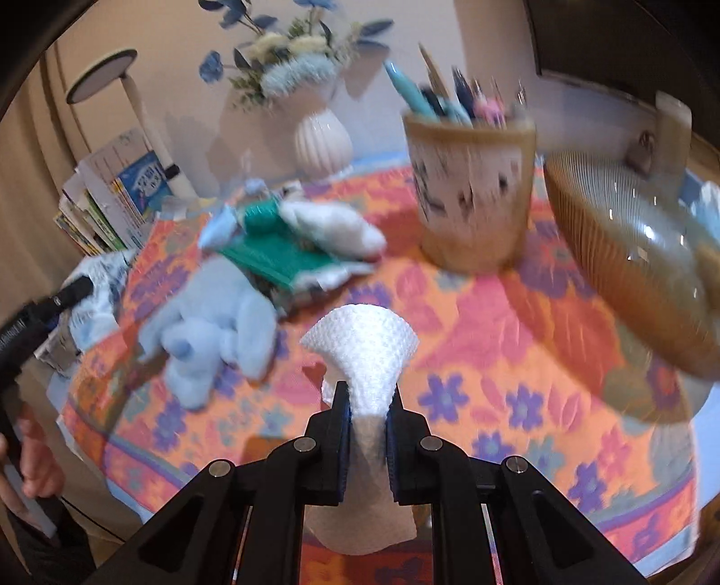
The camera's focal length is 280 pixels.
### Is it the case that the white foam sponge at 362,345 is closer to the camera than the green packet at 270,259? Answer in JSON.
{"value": true}

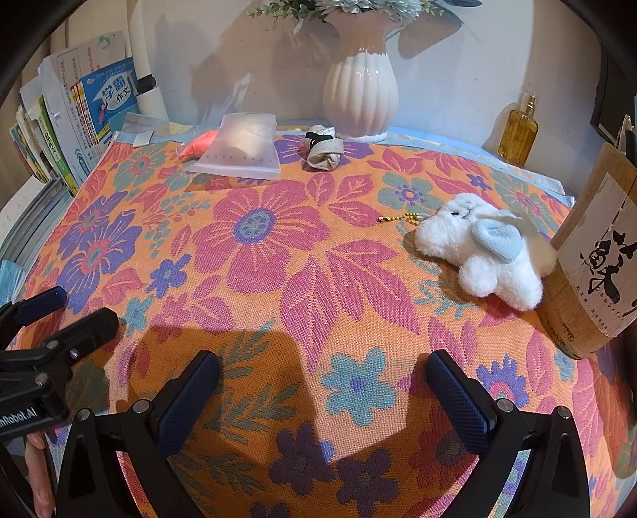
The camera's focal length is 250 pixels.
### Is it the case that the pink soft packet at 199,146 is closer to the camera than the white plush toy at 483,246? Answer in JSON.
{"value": false}

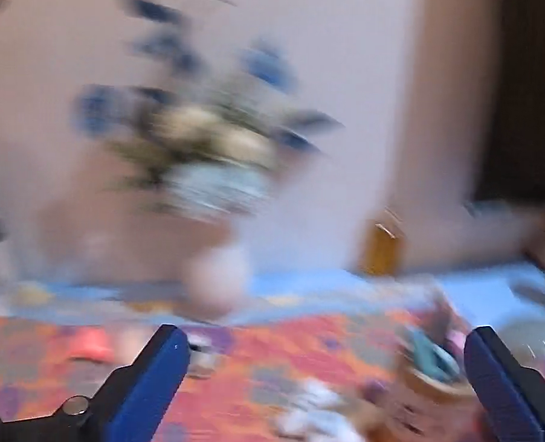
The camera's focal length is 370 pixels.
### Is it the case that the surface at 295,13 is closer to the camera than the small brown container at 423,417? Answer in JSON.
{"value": false}

